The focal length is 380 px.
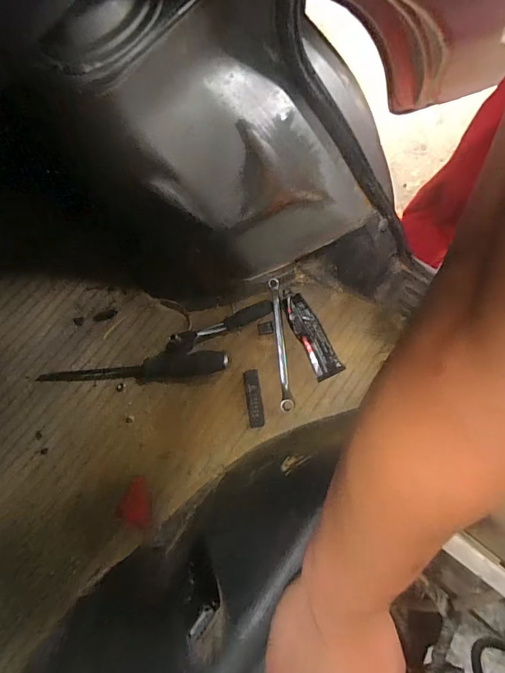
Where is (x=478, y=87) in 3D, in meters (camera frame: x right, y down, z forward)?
(0.462, -0.511, 0.775)

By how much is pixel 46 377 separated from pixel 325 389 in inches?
15.70

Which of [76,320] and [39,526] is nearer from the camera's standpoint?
[39,526]

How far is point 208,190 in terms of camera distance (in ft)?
1.483

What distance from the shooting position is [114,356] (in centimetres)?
54.4

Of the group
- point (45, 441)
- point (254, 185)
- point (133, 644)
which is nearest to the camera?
point (133, 644)

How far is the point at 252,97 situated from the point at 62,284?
1.211 feet

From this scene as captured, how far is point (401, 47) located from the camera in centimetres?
71.3

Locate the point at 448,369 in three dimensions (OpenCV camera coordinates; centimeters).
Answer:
(7.8, 1.3, 15.0)

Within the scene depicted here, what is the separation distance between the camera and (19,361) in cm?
54.6

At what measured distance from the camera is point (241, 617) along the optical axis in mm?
301

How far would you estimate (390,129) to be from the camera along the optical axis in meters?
1.546

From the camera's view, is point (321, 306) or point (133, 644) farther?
point (321, 306)

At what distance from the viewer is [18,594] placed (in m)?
0.448

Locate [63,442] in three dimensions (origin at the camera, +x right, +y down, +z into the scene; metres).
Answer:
(-0.260, 0.147, 0.521)

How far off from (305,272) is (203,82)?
27.6cm

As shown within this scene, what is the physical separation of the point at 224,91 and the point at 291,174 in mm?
117

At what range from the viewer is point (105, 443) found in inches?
20.58

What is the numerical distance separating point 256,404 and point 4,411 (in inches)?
13.88

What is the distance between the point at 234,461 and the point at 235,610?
8.37 inches

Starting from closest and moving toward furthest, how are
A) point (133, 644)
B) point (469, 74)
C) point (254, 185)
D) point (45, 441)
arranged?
point (133, 644), point (254, 185), point (45, 441), point (469, 74)

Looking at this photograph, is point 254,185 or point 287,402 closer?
point 254,185

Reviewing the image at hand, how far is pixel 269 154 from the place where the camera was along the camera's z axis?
1.478 feet
